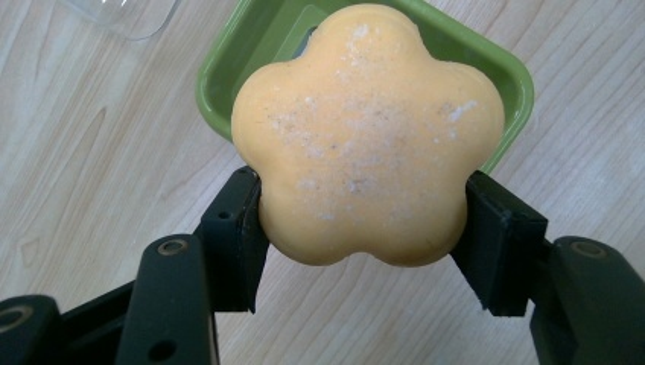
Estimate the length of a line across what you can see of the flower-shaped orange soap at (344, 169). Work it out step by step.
Physical span ~ 5.7 cm
Edges: (283, 252), (430, 57)
Span in pixels = sqrt((430 - 283)**2 + (252 - 57)**2) = 244 px
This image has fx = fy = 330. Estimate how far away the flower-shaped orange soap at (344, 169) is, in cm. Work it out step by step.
Distance from the camera = focal length * physical span / span in pixels = 330 * 5.7 / 244 = 7.7 cm
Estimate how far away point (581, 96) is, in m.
0.158
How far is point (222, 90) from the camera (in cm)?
14.8
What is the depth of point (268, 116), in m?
0.074
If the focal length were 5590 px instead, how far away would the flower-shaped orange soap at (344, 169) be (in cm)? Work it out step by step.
Distance from the camera = focal length * physical span / span in pixels = 5590 * 5.7 / 244 = 130.6 cm
